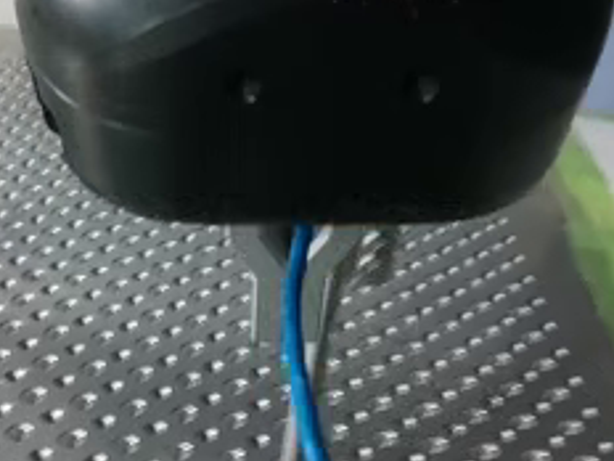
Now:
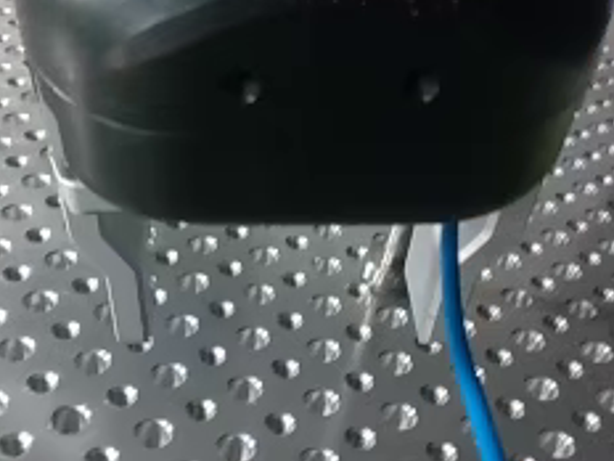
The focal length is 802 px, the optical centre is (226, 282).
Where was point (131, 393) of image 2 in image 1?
out of view
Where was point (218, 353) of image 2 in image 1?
out of view
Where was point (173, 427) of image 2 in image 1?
out of view
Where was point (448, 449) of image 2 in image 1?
out of view
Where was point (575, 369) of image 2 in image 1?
out of view
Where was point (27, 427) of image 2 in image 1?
out of view
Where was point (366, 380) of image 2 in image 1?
out of view
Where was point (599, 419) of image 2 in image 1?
out of view
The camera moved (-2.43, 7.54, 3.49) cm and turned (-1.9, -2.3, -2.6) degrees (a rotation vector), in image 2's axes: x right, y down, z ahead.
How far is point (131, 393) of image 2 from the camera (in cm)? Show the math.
In image 1: out of view, so can't triangulate
Depth by eye ≈ 20.2 cm
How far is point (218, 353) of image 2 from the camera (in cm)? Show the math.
In image 1: out of view, so can't triangulate
Depth by eye ≈ 21.7 cm
